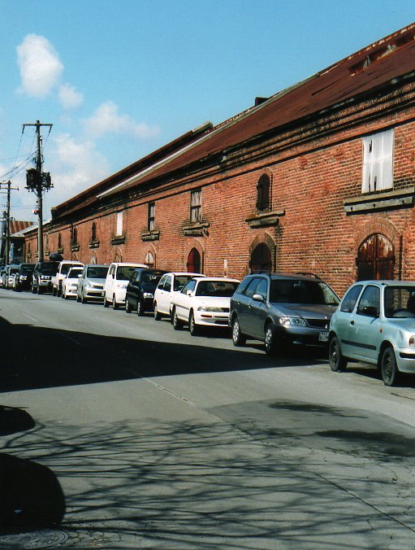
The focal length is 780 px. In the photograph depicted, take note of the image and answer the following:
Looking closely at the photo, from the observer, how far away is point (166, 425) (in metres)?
8.15

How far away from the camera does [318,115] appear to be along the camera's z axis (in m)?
22.0

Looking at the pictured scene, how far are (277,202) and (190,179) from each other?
9.19 m

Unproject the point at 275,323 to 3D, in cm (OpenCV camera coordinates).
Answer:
(136, 97, 1564)

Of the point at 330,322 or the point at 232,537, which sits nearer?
the point at 232,537

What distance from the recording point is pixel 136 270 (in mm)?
29750

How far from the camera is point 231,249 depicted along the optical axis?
94.3 feet

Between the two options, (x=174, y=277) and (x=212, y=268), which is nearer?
(x=174, y=277)

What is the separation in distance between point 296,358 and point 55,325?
8.48 m

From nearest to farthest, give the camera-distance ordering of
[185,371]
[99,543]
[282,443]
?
1. [99,543]
2. [282,443]
3. [185,371]

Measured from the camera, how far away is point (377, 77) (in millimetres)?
21688

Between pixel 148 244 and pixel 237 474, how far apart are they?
33992 mm

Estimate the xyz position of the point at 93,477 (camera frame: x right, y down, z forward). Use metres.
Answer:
(-0.85, 1.52, 5.88)

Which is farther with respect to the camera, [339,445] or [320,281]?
[320,281]

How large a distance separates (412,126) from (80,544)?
15637mm

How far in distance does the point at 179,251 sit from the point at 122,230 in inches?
445

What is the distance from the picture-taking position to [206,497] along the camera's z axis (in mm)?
5391

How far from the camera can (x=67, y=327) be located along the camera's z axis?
69.4ft

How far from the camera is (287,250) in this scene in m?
24.2

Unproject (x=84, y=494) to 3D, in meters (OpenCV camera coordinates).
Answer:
(-0.85, 1.52, 5.43)

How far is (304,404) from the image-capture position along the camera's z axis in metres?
9.79

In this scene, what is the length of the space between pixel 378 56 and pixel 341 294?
32.2ft

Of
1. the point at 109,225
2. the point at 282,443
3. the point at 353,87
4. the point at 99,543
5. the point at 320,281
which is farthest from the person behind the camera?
the point at 109,225
